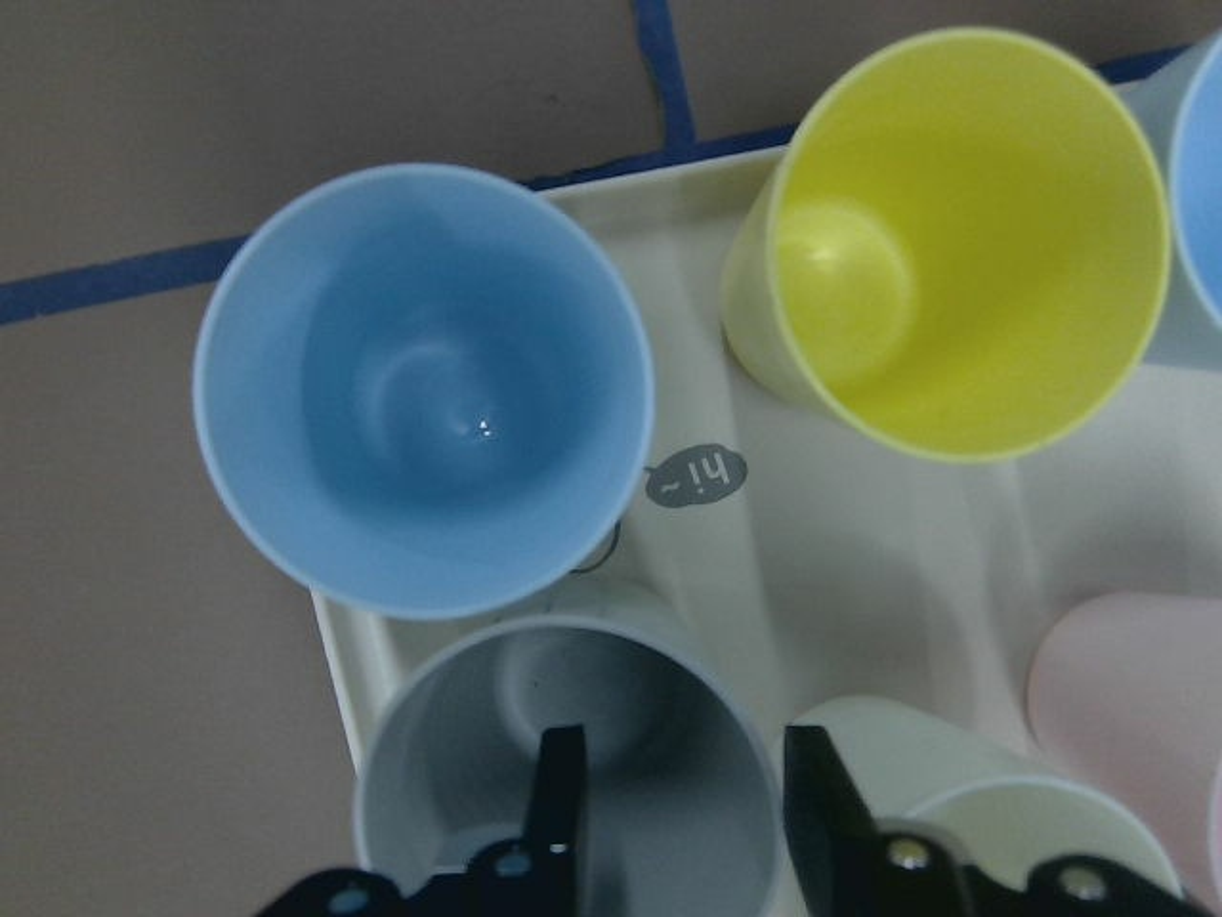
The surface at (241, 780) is 0 millimeters above the work surface.
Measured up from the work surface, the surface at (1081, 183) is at 68 millimeters.
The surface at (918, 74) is 70 millimeters above the work surface.
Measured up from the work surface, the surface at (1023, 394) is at 63 millimeters.
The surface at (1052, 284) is 56 millimeters above the work surface.
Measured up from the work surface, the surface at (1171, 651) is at 48 millimeters.
